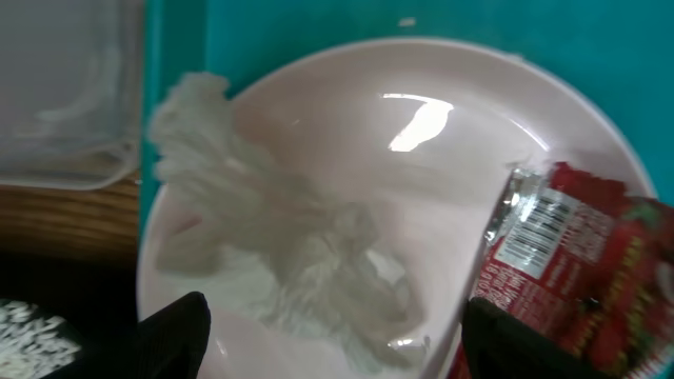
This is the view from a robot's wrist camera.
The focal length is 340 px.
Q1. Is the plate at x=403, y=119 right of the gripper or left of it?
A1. right

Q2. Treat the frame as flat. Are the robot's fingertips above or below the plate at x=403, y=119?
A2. below

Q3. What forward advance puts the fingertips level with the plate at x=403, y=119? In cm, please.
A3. 5.0

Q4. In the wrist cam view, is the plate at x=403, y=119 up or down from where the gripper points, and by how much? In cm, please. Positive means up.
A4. 4.1

